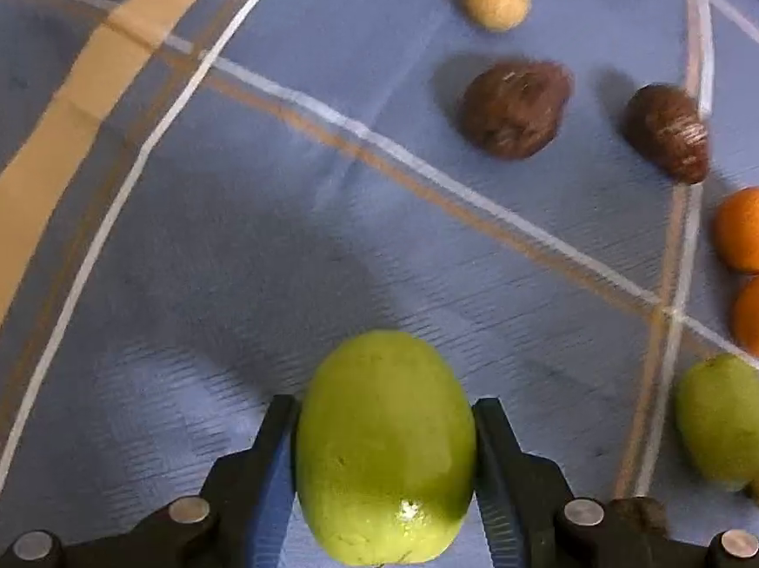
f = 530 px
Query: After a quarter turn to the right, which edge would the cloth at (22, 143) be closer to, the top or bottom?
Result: top
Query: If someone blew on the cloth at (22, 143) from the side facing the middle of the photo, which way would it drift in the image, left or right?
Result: left
